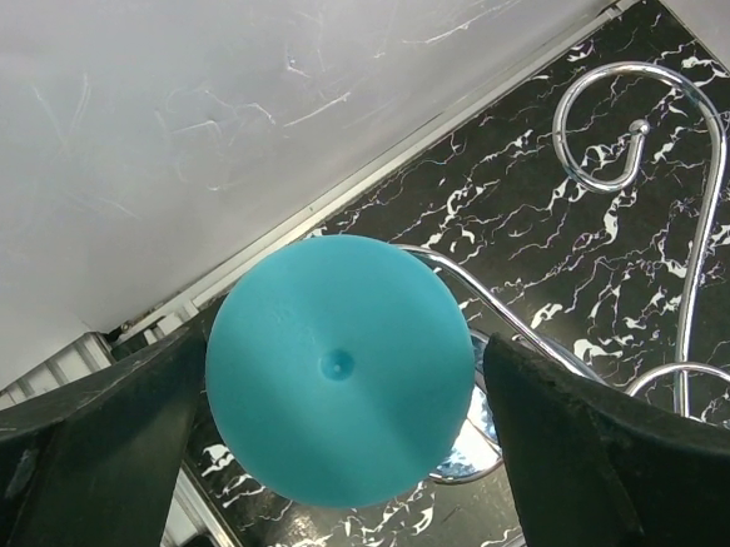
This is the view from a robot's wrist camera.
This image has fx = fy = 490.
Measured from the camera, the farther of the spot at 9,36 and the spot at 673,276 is the spot at 673,276.
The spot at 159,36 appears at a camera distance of 0.207 m.
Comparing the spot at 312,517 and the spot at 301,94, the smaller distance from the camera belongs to the spot at 301,94.
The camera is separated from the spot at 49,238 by 0.278 m.
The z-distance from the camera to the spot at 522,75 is 0.539 m.
